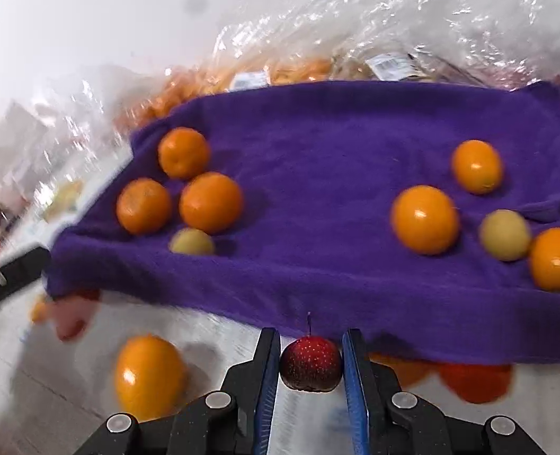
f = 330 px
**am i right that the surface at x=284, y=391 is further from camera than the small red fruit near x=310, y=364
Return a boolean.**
True

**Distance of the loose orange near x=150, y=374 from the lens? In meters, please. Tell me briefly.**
0.123 m or so.

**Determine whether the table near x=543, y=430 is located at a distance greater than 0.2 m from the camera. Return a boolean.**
False

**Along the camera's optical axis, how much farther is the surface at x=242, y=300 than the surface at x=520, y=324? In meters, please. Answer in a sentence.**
It's 0.051 m farther away.

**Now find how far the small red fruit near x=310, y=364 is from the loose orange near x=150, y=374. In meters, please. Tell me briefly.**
About 0.071 m apart.

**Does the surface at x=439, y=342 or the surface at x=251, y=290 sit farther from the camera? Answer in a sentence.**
My answer is the surface at x=251, y=290.

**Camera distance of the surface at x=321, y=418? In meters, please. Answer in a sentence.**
The camera is 0.118 m from the surface at x=321, y=418.

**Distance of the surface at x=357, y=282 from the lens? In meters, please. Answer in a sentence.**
It's about 0.118 m away.

